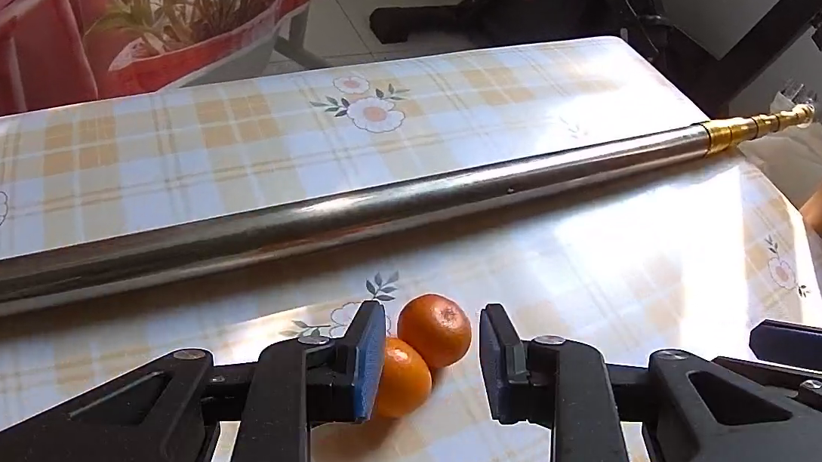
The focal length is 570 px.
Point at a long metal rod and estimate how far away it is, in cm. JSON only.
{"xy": [185, 251], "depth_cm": 24.6}
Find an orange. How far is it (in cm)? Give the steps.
Location: (432, 323)
Opposite edges: (408, 302), (463, 355)
Span in pixels = √((463 - 408)² + (355 - 302)²) = 76 px
Physical span ≈ 3.6 cm
Depth = focal length × physical span / span in pixels = 570 × 3.6 / 76 = 27.0 cm
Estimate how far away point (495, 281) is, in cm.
31.1
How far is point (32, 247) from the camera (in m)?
0.24
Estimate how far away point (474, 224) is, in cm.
33.7
